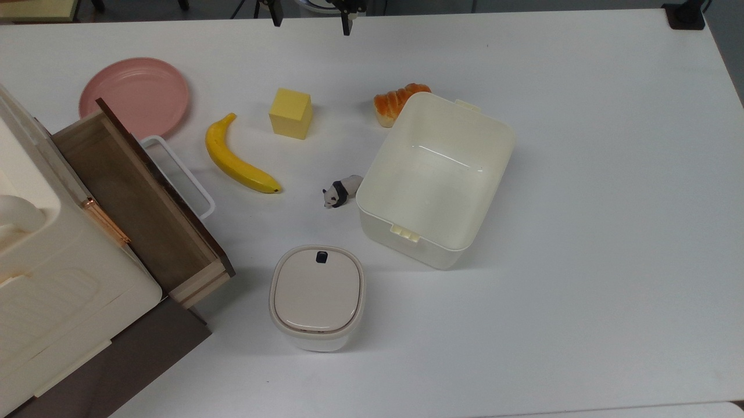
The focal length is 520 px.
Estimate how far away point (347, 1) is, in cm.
61.9
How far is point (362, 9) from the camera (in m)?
0.612
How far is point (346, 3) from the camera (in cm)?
61.9
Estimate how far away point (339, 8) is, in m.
0.618
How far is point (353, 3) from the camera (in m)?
0.606
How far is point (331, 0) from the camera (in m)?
0.603
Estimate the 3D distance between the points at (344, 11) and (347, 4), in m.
0.008
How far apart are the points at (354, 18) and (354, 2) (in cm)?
4.3
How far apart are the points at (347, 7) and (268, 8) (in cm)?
10.9
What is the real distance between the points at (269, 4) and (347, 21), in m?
0.098
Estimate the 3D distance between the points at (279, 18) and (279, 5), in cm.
1.6
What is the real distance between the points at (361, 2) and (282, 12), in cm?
12.8
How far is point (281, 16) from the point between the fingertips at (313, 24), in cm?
4.3
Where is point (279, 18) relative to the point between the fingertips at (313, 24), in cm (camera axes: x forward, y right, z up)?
-0.6, -4.3, 0.5
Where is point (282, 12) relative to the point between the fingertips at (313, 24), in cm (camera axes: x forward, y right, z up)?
0.2, -4.1, 1.6
